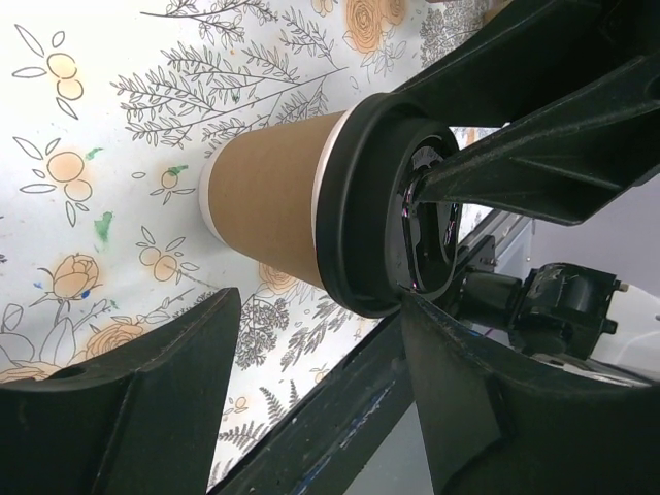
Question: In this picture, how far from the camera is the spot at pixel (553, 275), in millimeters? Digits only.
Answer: 397

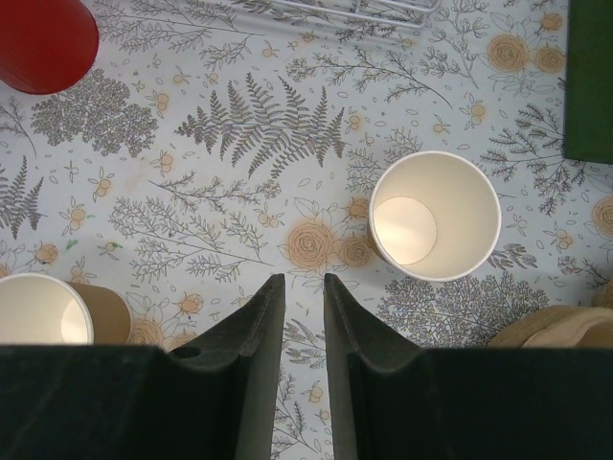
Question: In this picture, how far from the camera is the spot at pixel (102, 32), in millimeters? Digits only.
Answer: 361

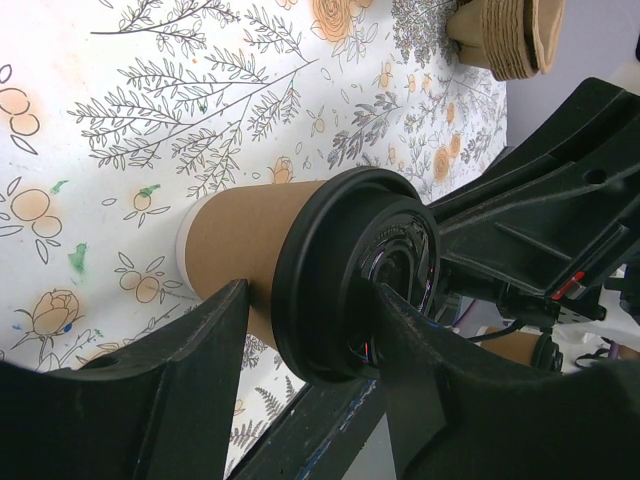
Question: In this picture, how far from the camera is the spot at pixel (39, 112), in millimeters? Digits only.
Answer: 143

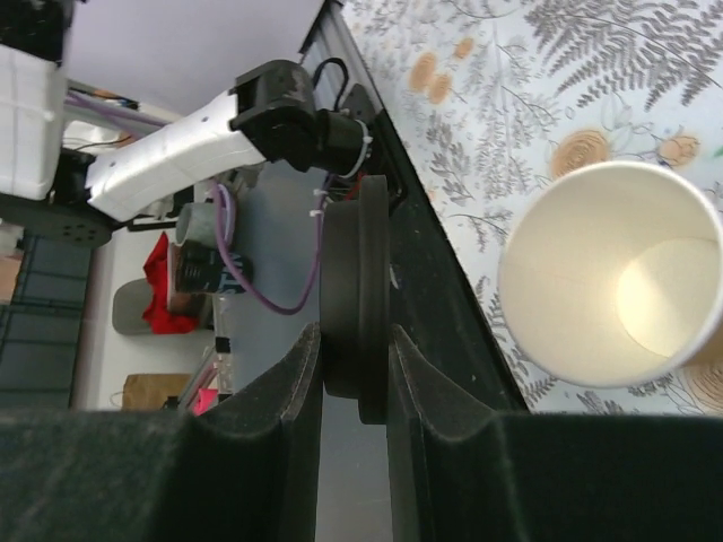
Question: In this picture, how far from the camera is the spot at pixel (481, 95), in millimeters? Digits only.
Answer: 365

